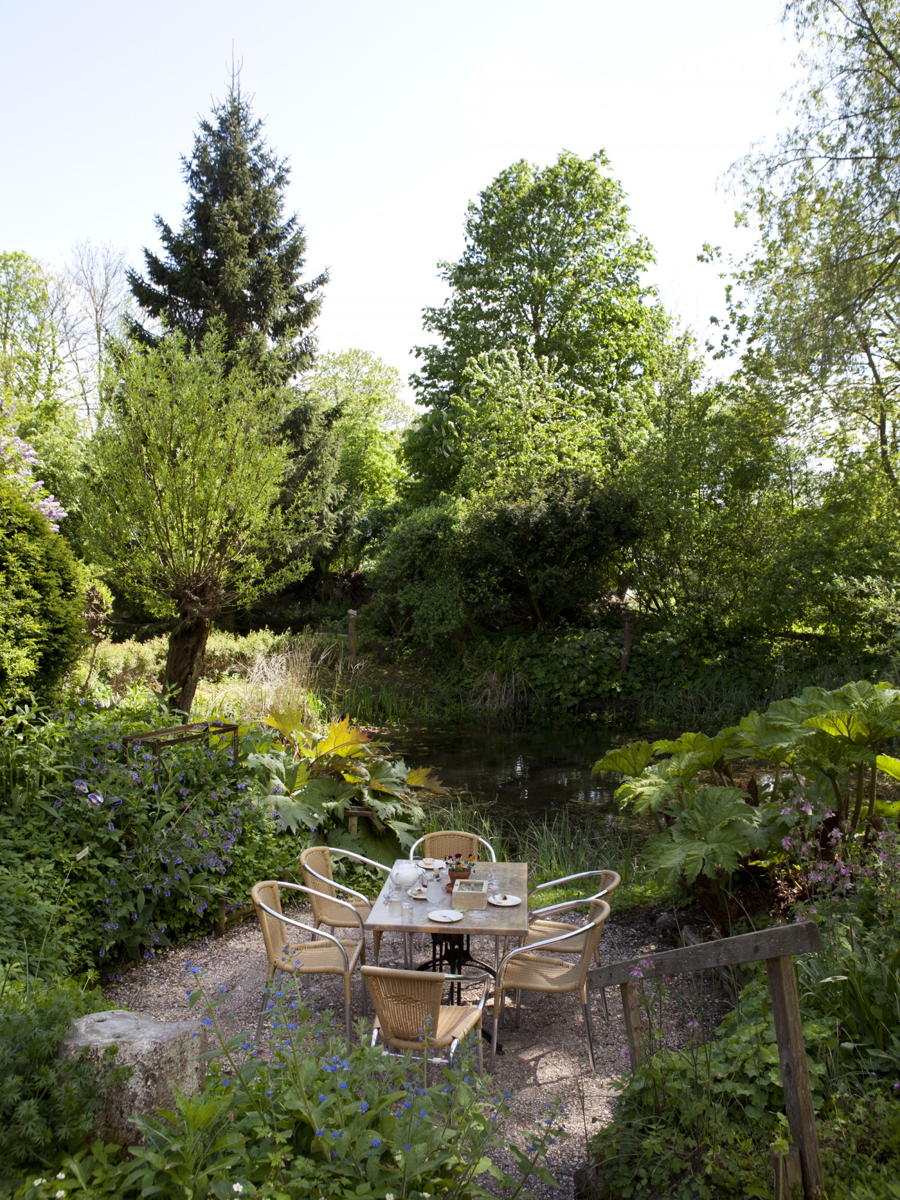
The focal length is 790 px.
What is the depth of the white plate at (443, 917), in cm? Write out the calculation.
Edges: (427, 915), (464, 916)
Actual size ≈ 17.2 cm
Apparent size = sqrt((464 - 427)^2 + (916 - 915)^2) = 37 px
Distance = focal length * actual size / apparent size = 790 * 17.2 / 37 = 367.2 cm
